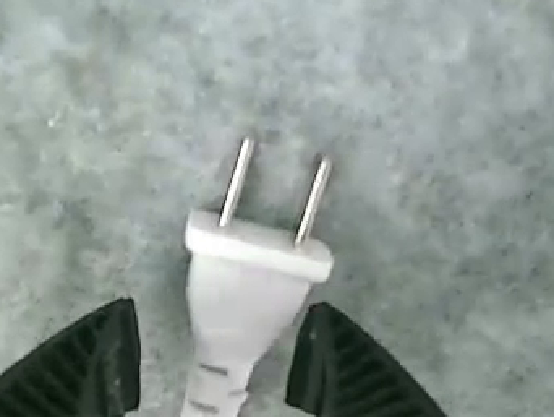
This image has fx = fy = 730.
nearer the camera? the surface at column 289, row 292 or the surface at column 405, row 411 surface at column 405, row 411
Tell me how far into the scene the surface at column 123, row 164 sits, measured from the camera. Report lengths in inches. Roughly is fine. 5
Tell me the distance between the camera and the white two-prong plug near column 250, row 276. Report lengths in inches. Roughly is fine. 5
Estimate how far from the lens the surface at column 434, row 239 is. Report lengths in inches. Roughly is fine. 5
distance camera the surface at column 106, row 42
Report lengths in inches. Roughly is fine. 4
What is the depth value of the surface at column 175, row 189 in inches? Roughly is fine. 5
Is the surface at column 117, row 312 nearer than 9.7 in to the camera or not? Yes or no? yes
